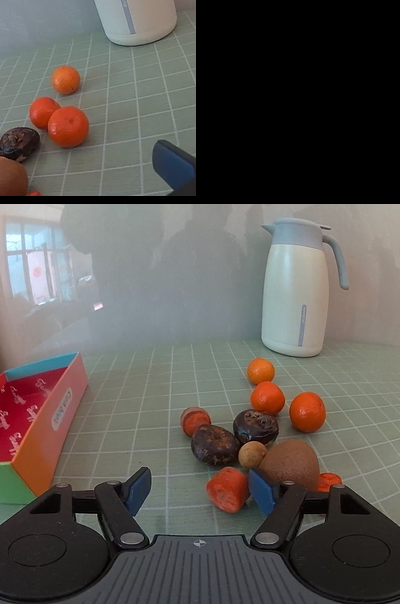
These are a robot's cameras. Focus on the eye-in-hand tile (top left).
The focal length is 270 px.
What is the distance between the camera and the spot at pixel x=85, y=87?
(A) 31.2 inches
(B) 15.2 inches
(B) 15.2 inches
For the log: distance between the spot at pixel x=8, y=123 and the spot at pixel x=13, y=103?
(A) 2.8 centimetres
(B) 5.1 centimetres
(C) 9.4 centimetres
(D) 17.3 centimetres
(B) 5.1 centimetres
